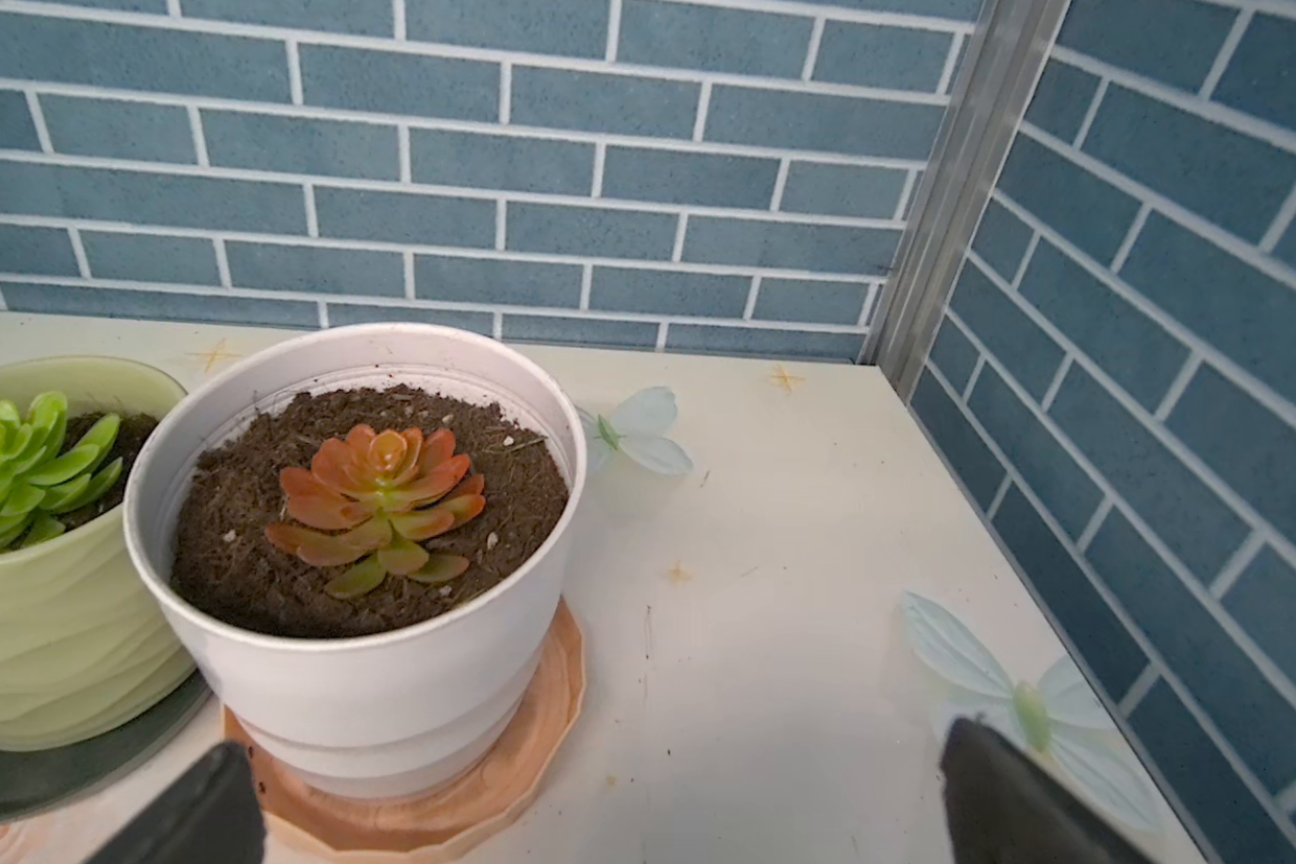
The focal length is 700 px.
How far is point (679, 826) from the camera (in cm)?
25.7
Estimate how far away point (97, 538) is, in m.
0.213
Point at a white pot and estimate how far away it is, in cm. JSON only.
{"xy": [382, 713], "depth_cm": 18.3}
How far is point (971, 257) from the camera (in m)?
0.478
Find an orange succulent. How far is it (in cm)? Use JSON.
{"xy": [382, 490], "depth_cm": 21.8}
